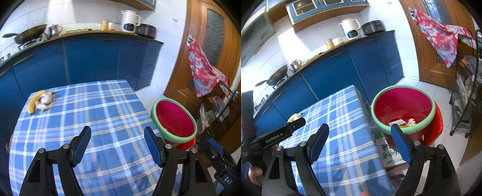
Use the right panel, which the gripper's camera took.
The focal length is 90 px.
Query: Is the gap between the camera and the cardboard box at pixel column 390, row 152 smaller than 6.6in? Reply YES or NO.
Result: NO.
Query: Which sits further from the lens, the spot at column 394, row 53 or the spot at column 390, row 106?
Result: Checking the spot at column 390, row 106 against the spot at column 394, row 53, the farther from the camera turns out to be the spot at column 394, row 53.
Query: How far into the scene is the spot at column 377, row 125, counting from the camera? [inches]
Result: The camera is separated from the spot at column 377, row 125 by 11.2in.
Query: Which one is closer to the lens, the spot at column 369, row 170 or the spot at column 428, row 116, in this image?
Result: In the depth comparison of the spot at column 369, row 170 and the spot at column 428, row 116, the closer one is the spot at column 369, row 170.
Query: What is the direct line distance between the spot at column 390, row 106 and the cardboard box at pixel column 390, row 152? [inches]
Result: The segment joining the spot at column 390, row 106 and the cardboard box at pixel column 390, row 152 has a length of 9.6in.
